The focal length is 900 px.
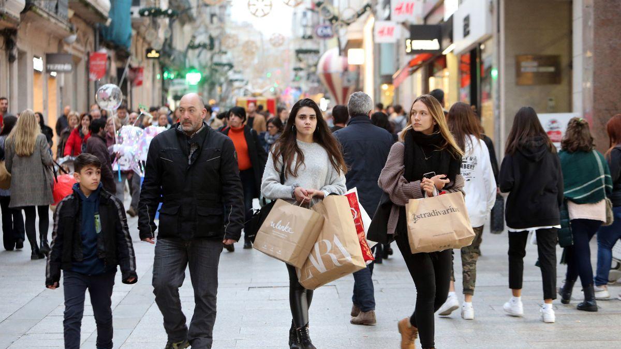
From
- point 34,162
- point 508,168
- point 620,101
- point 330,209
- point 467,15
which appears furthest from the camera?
point 467,15

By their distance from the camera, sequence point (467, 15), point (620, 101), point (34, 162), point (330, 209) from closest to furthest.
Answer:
point (330, 209), point (34, 162), point (620, 101), point (467, 15)

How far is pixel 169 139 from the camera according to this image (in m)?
5.77

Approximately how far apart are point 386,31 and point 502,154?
12.3m

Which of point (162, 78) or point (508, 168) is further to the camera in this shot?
point (162, 78)

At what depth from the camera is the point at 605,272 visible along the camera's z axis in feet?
26.7

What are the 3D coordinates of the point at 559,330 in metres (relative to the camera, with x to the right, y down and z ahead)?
(1.92, 1.20, 6.89)

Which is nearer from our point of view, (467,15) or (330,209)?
(330,209)

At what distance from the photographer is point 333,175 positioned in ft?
20.2

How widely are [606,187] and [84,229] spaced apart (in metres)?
4.56

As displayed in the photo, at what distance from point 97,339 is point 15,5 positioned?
16.5 m

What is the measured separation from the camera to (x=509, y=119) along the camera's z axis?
16969mm

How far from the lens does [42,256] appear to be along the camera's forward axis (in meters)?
10.8

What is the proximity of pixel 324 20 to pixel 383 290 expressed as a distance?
53937 mm

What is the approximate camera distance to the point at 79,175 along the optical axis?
5586mm

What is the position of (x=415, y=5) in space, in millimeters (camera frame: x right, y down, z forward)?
(3026, -4887, 25891)

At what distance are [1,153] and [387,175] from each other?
266 inches

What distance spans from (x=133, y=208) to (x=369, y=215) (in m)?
9.27

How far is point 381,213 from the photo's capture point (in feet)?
19.2

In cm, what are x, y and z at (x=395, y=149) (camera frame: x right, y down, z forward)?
(55, -16, 583)

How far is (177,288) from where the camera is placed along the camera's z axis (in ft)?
18.7

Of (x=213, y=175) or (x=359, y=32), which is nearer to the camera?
(x=213, y=175)

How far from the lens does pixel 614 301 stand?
8070mm
